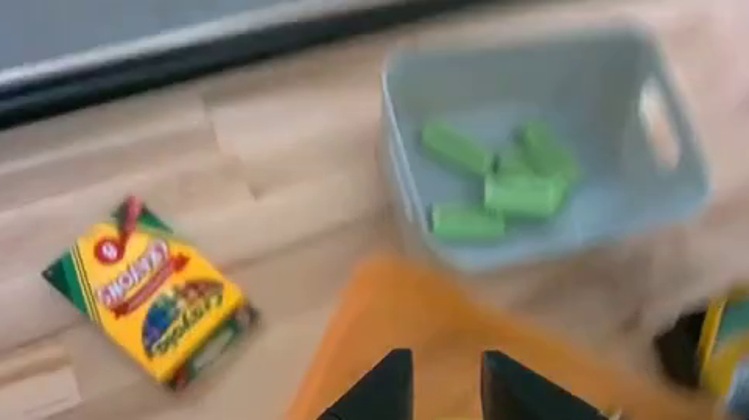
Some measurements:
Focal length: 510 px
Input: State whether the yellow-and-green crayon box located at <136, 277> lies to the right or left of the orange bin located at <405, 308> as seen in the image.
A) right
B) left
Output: B
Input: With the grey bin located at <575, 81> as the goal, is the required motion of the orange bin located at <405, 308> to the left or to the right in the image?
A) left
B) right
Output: B
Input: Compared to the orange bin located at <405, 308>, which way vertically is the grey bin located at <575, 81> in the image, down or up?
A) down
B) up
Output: B
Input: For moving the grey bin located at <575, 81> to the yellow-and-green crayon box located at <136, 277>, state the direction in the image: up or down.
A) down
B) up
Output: A
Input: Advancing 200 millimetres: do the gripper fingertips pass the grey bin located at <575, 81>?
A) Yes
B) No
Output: B
